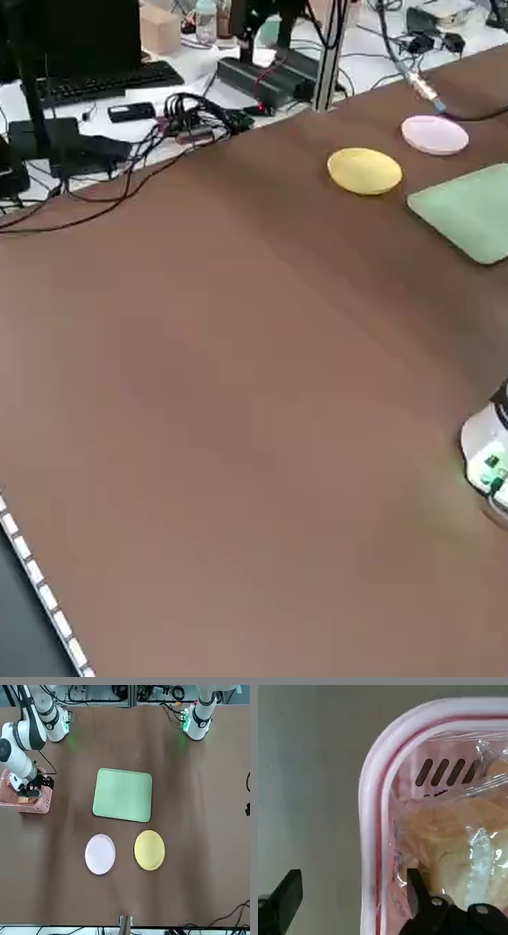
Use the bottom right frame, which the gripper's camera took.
Gripper-to-packs near x=461, y=830 alignment offset, please. Measure in meters. Use signs: + is right and down. Answer: (0.066, -0.035)
If I'm looking through this camera, how far away is the packs near x=461, y=830? Measure in meters. Answer: 0.139
